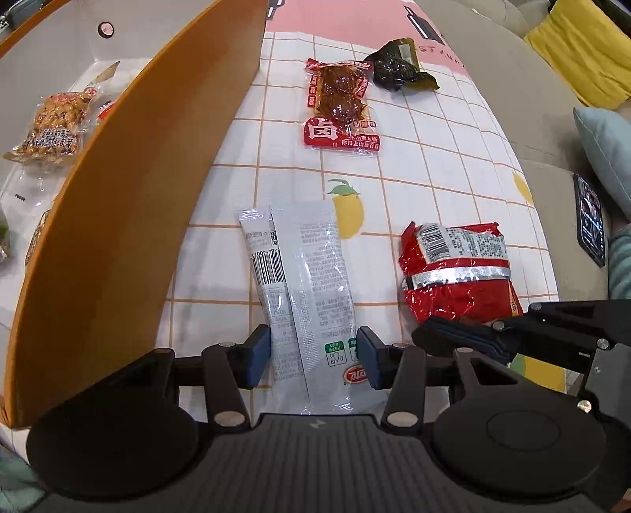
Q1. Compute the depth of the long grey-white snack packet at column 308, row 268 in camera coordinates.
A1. Around 180 mm.

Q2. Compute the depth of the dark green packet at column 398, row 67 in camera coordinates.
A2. Around 245 mm.

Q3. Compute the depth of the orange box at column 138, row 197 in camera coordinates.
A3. Around 99 mm.

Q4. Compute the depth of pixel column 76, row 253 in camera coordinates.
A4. Around 65 mm.

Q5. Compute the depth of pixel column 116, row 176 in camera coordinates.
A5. Around 78 mm.

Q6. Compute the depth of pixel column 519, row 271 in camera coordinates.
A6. Around 229 mm.

